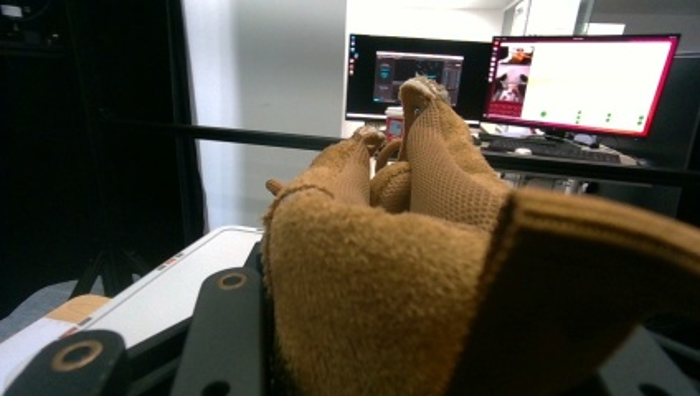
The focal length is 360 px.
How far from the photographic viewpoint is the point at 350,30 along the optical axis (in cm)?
151.4

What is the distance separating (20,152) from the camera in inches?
43.33

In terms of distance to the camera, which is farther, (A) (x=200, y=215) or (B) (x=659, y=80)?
(A) (x=200, y=215)

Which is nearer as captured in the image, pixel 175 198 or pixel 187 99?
pixel 175 198

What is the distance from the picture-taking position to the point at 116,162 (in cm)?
134.4

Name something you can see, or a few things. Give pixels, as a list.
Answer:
- boot (430, 273)

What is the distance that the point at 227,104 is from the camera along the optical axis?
165.4cm

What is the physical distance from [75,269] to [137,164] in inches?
18.35

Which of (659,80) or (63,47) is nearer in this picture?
(63,47)

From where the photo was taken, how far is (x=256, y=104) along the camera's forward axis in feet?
5.371

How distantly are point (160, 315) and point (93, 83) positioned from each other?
4.098 ft

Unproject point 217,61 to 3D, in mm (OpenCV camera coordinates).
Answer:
(-588, -603, 1590)

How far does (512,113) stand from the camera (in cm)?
152.3

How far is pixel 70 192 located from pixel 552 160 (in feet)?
5.139

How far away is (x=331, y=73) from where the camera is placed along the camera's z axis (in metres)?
1.552

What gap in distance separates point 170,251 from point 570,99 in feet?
5.627

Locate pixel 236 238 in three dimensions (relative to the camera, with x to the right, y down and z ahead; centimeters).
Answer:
(-13.1, 4.8, 41.8)

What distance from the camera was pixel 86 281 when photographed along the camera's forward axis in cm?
131.1
